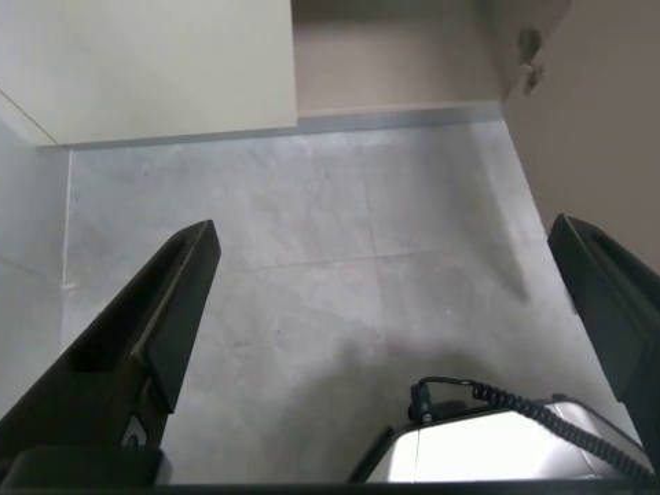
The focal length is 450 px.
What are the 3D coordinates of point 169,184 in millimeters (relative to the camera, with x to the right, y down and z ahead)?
(-297, -116, 840)

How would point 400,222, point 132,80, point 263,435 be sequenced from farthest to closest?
1. point 400,222
2. point 263,435
3. point 132,80

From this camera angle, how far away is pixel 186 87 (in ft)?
2.110

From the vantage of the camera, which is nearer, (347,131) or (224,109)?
(224,109)

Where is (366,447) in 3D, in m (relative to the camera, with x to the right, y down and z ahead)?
(0.059, 0.329, 0.724)

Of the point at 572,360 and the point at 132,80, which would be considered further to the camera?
the point at 572,360

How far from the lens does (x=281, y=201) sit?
2.778ft

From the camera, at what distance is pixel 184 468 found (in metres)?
0.705

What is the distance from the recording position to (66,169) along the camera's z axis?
0.823 m

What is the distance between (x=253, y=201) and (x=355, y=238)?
202mm

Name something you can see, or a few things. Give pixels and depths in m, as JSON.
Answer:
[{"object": "grey tiled floor", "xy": [327, 275], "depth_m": 0.811}]

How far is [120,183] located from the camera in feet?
2.732

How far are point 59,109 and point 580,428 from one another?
83.5cm

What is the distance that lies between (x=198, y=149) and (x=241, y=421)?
503 mm

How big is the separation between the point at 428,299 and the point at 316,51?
1.583 feet

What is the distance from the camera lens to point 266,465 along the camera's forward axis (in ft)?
2.333

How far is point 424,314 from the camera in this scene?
80.0cm

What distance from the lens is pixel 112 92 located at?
635 millimetres
